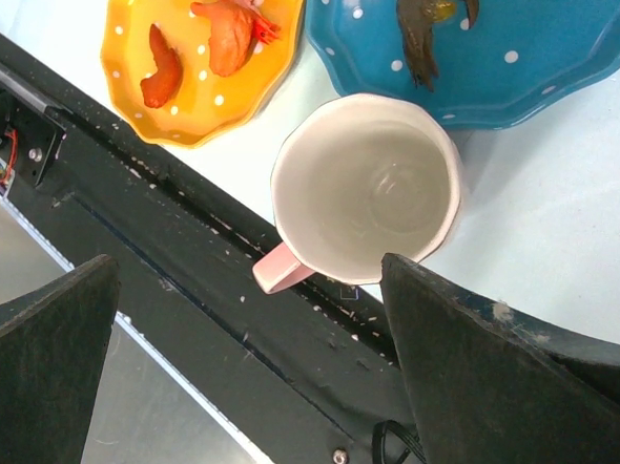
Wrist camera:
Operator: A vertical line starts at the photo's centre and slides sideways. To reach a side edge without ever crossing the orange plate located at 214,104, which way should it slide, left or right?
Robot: right
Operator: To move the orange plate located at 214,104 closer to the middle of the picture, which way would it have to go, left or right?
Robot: right
